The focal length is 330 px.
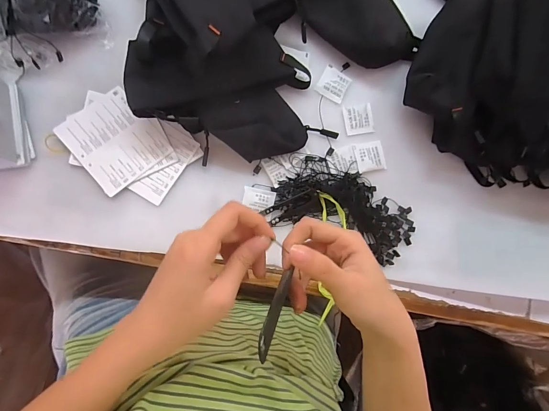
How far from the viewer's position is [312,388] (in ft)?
1.095

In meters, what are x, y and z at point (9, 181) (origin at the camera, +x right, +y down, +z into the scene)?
(-0.297, -0.027, 0.370)

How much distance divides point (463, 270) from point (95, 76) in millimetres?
538

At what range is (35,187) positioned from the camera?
1.225 ft

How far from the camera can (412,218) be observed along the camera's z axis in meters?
0.436

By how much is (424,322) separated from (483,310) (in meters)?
0.183

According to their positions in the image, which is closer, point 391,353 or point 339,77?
point 391,353

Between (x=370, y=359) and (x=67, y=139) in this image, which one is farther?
(x=67, y=139)

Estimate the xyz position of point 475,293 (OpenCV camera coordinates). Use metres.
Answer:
(0.275, 0.120, 0.450)

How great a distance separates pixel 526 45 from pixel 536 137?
10.2 cm

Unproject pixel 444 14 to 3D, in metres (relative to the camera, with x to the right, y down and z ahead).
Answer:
(0.219, -0.247, 0.426)

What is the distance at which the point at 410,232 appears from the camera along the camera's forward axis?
43.4 centimetres

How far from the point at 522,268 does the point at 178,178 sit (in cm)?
48.0

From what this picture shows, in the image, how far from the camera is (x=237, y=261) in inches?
9.91

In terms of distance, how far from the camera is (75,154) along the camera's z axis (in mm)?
374

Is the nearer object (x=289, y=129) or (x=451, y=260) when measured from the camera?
(x=289, y=129)

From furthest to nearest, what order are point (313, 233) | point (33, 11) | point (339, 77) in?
1. point (339, 77)
2. point (33, 11)
3. point (313, 233)

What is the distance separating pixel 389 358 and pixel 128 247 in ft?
0.978

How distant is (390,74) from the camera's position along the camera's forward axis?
1.480 feet

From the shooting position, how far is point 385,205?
1.424 ft

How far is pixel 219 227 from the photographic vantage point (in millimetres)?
236

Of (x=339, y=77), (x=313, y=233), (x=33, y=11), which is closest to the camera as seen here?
(x=313, y=233)

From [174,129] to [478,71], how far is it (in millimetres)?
364
